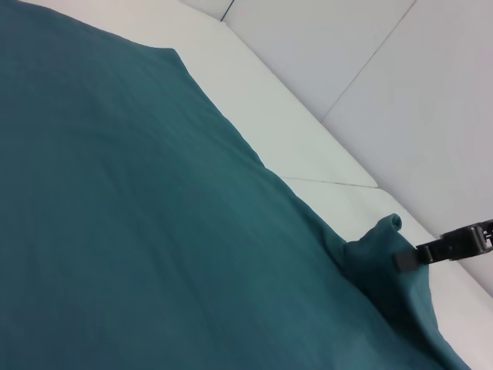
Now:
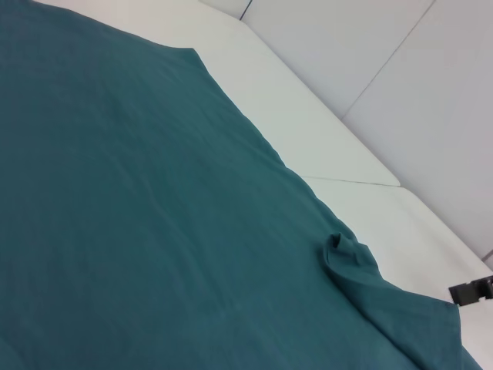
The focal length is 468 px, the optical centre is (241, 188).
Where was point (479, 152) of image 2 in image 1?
[453, 153]
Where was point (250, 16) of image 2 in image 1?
[231, 17]
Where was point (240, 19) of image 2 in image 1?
[221, 20]
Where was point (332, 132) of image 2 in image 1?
[311, 133]
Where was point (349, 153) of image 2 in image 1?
[327, 153]
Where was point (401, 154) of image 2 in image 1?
[378, 155]
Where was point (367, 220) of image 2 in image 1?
[343, 219]
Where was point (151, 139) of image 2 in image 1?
[130, 139]
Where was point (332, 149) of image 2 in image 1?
[311, 150]
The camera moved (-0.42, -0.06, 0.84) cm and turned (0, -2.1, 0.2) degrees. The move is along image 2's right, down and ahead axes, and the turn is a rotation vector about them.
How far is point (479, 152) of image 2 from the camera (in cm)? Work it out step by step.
In image 1: (453, 153)
Lens distortion: small
Without the rotation = (453, 153) rotated by (0, 2.1, -0.2) degrees = (474, 152)
Shift in x = 474 − 479 = -5 px, too small to triangulate
Depth by eye ≈ 79.1 cm
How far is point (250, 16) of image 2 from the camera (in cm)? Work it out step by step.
In image 1: (231, 17)
Lens distortion: small
Without the rotation = (231, 17) rotated by (0, 2.1, -0.2) degrees = (248, 17)
Shift in x = 248 − 250 = -2 px, too small to triangulate
Depth by eye ≈ 110.8 cm
